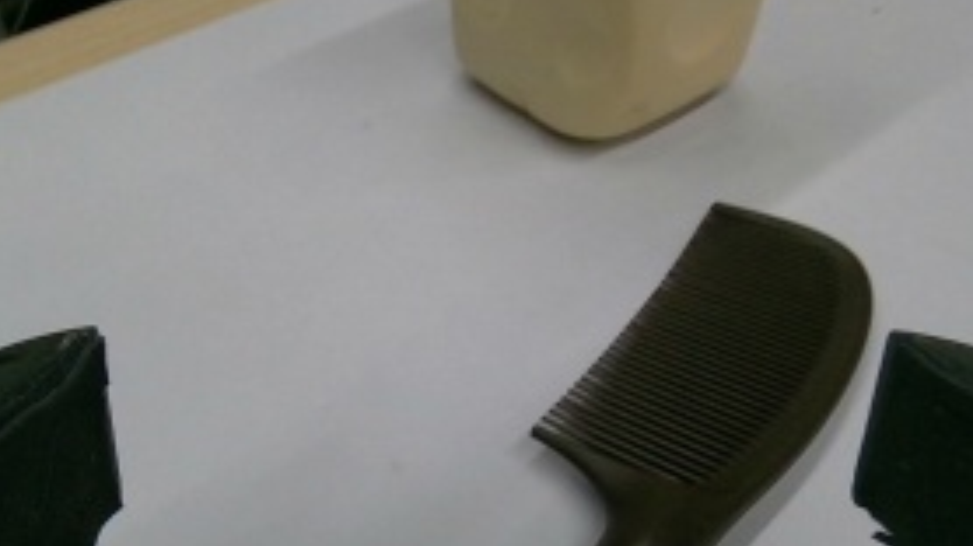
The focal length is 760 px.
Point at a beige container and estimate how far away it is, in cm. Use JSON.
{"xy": [607, 19], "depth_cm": 21.0}
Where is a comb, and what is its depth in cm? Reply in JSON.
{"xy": [687, 418], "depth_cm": 16.9}
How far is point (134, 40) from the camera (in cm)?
35.8
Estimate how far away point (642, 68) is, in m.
0.225
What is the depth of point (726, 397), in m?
0.173
